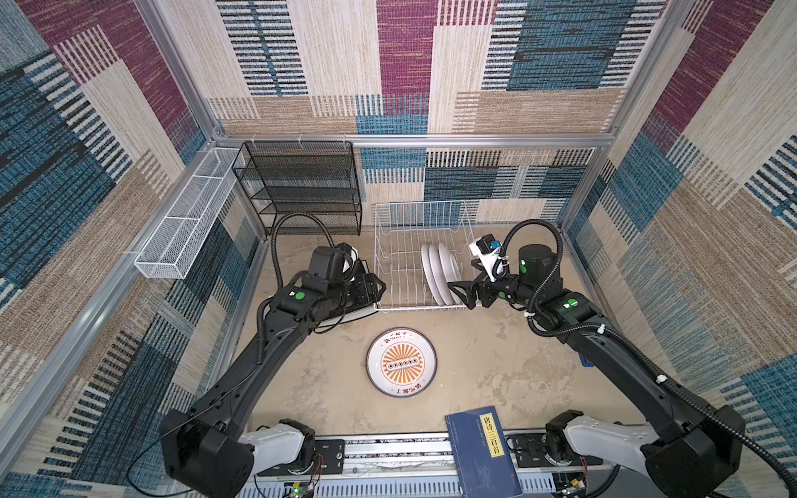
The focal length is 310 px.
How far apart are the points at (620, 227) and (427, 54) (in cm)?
74.6
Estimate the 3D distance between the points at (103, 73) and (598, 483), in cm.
134.5
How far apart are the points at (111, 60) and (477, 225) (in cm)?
111.4
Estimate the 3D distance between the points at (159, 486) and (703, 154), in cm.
141.8
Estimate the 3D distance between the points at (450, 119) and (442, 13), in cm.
26.6
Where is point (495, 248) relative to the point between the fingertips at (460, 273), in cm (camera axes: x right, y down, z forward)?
5.0, -5.5, -11.5
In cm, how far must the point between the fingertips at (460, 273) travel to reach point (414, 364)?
31.3
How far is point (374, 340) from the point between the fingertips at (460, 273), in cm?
34.7
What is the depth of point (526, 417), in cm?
80.3
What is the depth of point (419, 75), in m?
0.831
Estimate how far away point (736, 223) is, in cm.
61.7
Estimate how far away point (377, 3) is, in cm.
70.4
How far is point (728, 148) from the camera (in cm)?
63.1
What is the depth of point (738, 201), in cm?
61.4
